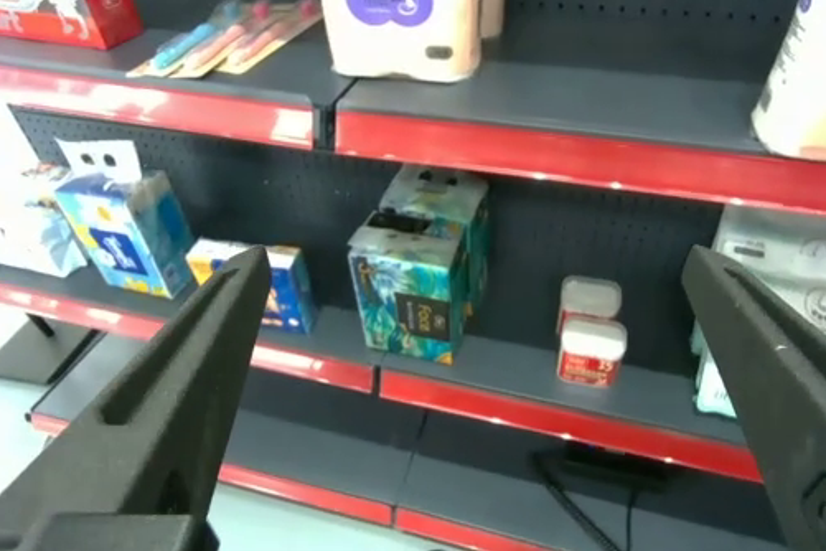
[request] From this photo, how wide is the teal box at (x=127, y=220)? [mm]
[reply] Close to 157 mm.
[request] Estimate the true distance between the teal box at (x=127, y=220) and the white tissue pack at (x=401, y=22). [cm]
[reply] Best guess: 49.7 cm.
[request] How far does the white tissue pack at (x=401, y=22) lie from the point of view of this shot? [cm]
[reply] 50.6 cm or so.
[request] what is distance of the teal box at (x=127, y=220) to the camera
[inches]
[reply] It's 29.7 in away.
